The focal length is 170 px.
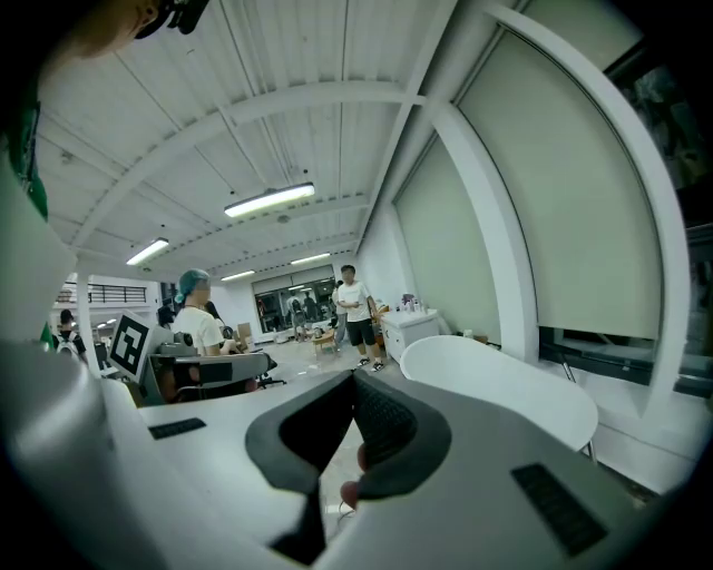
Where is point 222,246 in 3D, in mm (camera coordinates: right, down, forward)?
(-2986, -953, 3131)

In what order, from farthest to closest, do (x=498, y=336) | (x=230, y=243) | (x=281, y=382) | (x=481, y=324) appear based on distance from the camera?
(x=230, y=243) > (x=281, y=382) > (x=481, y=324) > (x=498, y=336)

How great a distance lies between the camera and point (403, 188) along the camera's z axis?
7.176ft

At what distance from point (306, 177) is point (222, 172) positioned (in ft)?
3.523

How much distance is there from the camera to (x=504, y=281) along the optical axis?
0.905 meters

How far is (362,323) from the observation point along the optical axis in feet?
8.186

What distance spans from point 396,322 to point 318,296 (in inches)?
119.27

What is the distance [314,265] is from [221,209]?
2.820 metres

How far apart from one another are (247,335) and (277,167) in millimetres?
4392

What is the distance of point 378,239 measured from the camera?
134.56 inches

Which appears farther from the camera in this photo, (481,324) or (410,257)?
(410,257)

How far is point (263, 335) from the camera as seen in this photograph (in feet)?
14.315

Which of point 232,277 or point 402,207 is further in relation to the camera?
point 232,277

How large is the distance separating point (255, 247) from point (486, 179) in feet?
14.800

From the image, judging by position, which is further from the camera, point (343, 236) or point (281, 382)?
point (343, 236)

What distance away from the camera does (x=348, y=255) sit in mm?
4734

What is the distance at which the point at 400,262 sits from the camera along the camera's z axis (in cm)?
257.5

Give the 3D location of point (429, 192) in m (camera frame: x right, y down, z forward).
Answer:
(0.844, -1.115, 1.685)

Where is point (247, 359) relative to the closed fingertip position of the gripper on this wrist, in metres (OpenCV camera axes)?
(-0.106, 0.020, 0.045)

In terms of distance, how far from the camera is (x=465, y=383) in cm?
108.3

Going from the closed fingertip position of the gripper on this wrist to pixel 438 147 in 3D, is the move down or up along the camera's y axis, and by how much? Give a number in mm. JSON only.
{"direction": "up", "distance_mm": 1470}

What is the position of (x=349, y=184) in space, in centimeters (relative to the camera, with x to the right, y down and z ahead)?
(-10.3, -164.3, 238.2)

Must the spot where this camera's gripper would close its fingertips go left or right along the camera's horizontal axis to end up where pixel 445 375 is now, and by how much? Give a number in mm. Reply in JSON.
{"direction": "right", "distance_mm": 745}

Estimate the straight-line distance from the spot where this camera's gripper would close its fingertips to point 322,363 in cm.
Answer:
334.7

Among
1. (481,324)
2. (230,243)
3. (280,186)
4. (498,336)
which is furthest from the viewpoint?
(230,243)

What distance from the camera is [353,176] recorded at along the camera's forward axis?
2.221 metres

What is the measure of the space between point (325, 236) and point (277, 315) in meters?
2.553
